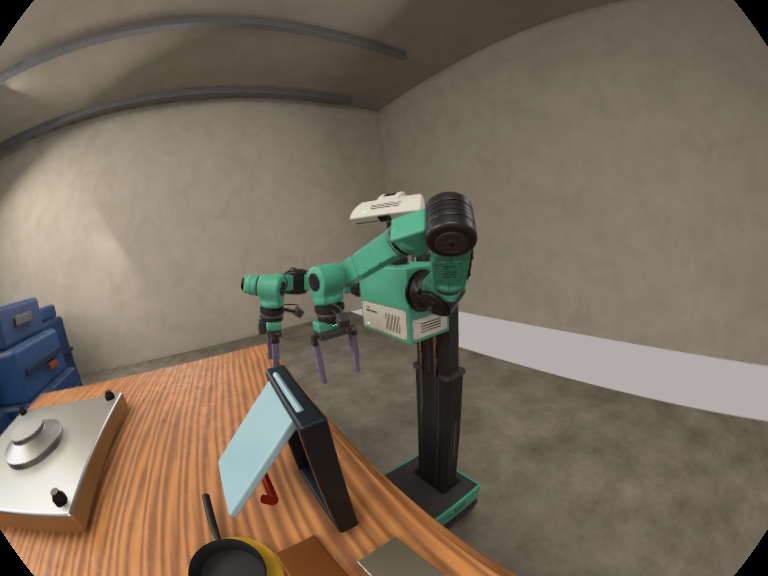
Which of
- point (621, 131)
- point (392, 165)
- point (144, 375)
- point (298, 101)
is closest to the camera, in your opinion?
point (144, 375)

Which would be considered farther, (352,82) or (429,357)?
(352,82)

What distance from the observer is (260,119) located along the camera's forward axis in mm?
3943

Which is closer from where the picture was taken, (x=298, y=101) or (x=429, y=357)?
(x=429, y=357)

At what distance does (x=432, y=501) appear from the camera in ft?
3.09

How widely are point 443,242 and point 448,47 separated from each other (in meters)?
4.50

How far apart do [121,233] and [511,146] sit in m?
6.03

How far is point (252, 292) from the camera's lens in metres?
0.68

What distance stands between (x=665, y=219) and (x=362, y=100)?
217.52 inches

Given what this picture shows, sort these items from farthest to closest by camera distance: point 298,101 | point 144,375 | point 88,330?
point 298,101
point 88,330
point 144,375

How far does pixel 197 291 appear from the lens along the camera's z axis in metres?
3.72

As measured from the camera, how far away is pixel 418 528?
420 millimetres

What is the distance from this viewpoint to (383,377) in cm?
267.3

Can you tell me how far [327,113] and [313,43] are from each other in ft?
6.61

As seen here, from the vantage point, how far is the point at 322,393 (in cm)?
244.2

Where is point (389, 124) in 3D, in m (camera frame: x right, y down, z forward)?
(0.117, -3.477, 5.103)

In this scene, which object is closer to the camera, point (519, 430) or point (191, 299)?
point (519, 430)

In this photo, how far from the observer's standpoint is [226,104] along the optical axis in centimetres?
352.1

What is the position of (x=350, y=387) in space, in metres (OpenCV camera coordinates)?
(-0.326, 0.968, 2.527)

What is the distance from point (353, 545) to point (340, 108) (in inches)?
244.38

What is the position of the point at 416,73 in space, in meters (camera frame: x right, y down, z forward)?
(0.575, -3.797, 3.777)

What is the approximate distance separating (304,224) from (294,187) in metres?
0.71

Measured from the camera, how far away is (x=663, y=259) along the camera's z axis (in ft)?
6.07
